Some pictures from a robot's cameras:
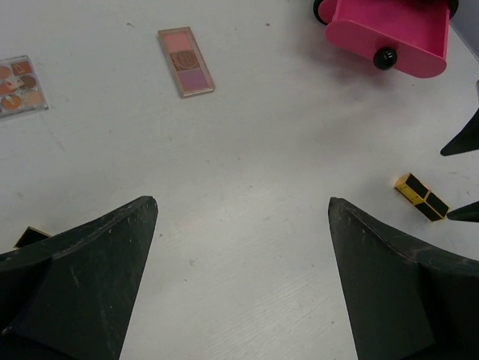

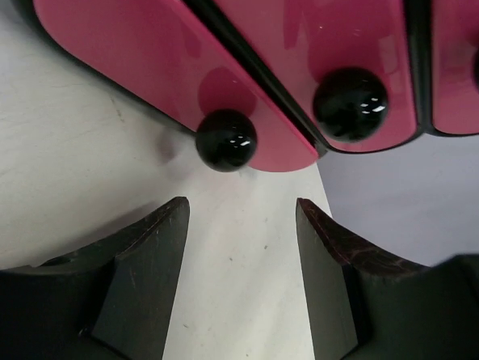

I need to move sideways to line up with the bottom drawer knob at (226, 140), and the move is 0.6 centimetres left.
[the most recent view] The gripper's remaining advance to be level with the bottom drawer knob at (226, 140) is 1.8 centimetres.
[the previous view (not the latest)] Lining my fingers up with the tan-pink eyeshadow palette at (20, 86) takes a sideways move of 26.3 centimetres left.
